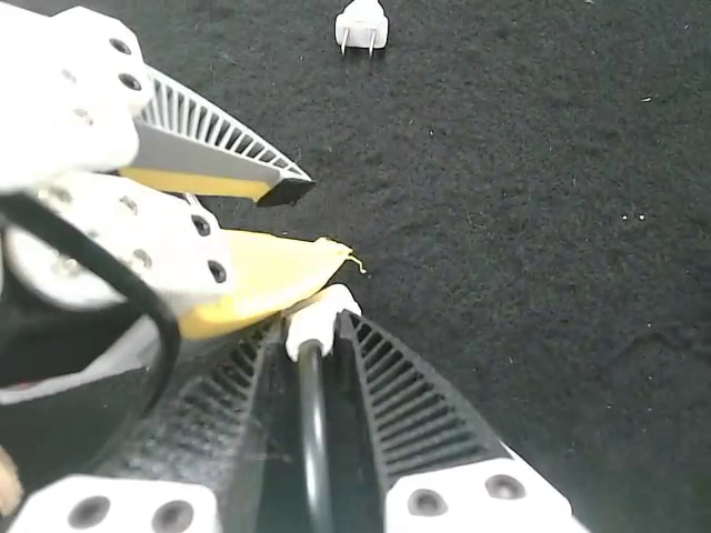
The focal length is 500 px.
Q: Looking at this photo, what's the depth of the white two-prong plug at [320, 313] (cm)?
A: roughly 13.2 cm
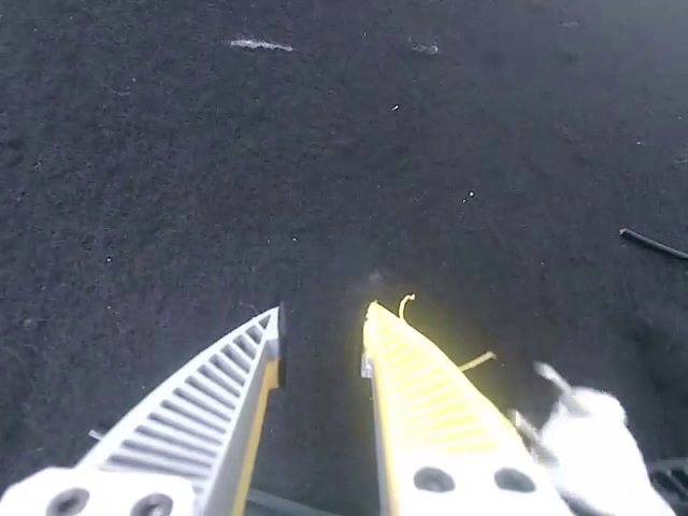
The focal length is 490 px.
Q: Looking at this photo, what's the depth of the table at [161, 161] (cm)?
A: roughly 21.3 cm
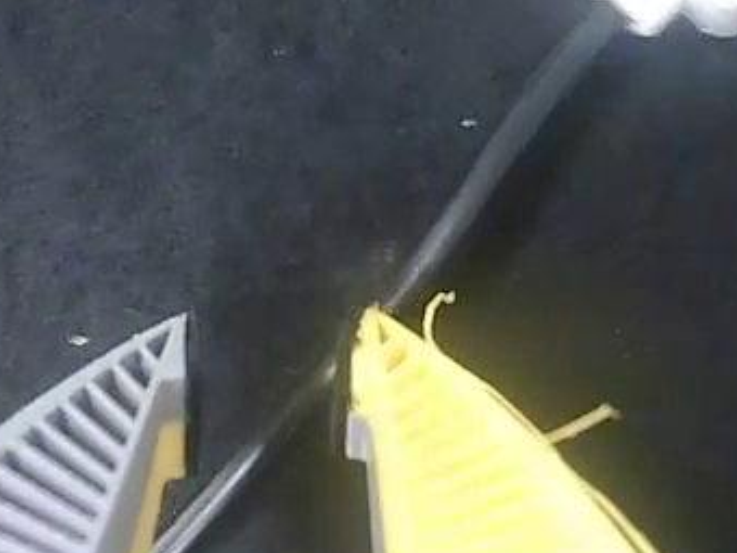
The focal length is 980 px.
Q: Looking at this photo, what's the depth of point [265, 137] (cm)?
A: roughly 14.3 cm
